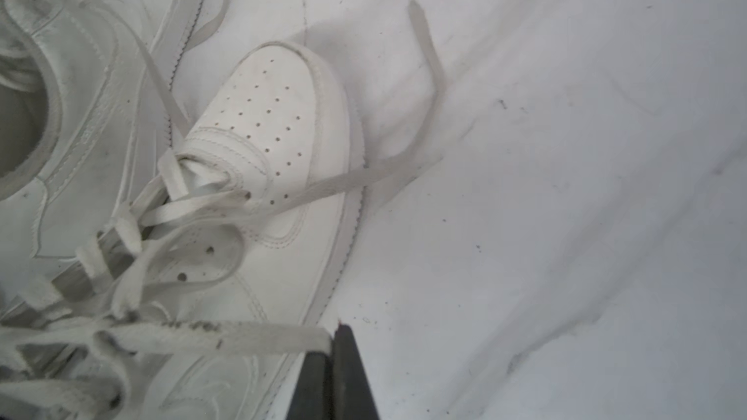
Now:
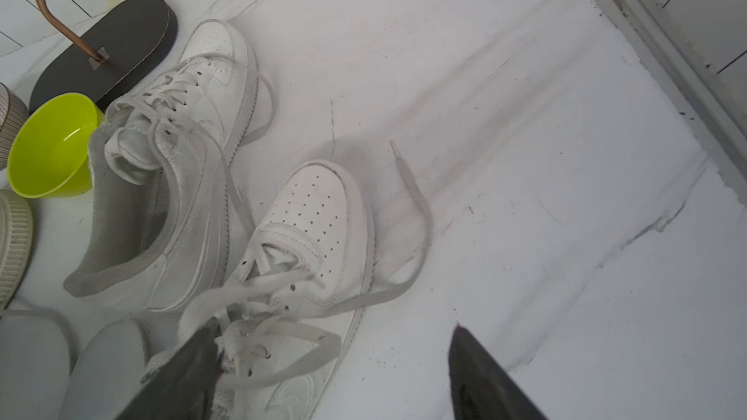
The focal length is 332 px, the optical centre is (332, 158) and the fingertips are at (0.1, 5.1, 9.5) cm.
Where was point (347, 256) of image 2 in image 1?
[313, 175]
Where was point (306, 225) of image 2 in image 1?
[249, 128]
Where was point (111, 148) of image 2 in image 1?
out of view
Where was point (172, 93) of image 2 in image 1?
out of view
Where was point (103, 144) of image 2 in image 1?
out of view
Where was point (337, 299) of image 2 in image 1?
[297, 238]
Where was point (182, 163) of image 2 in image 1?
[61, 46]
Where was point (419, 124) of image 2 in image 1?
out of view
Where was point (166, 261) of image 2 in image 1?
[45, 189]
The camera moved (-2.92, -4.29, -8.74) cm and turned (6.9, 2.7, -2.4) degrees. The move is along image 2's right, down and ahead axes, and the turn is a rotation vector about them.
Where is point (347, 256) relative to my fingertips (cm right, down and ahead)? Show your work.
In image 1: (313, 175)
Lens distortion: small
Without the rotation = (313, 175) rotated by (-6.9, -2.7, 2.4) degrees = (295, 215)
Disparity in x = 295 - 347 = -52 px
Pixels from centre = 295 - 332 = -37 px
Depth = (focal length * move right - pixels from centre * move ahead) / disparity = (332 * (-2.92) - (-37) * (-8.74)) / (-52) = (-969.44 - 323.38) / (-52) = -1292.82 / (-52) = 24.9 cm
Right of the camera: about 1.1 cm
Down from the camera: about 6.9 cm
Offset = (right, down, depth) - fingertips = (1.1, 6.9, 24.9) - (0.1, 5.1, 9.5) = (1.0, 1.8, 15.4) cm
Is that point where the fingertips would close? no
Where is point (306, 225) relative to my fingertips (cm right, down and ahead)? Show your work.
In image 1: (249, 128)
Lens distortion: small
Without the rotation = (249, 128) rotated by (-6.9, -2.7, 2.4) degrees = (233, 164)
Disparity in x = 233 - 306 = -73 px
Pixels from centre = 233 - 332 = -99 px
Depth = (focal length * move right - pixels from centre * move ahead) / disparity = (332 * (-2.92) - (-99) * (-8.74)) / (-73) = (-969.44 - 865.26) / (-73) = -1834.7 / (-73) = 25.1 cm
Right of the camera: about -2.0 cm
Down from the camera: about 4.7 cm
Offset = (right, down, depth) - fingertips = (-2.0, 4.7, 25.1) - (0.1, 5.1, 9.5) = (-2.1, -0.4, 15.6) cm
Is that point where the fingertips would close? no
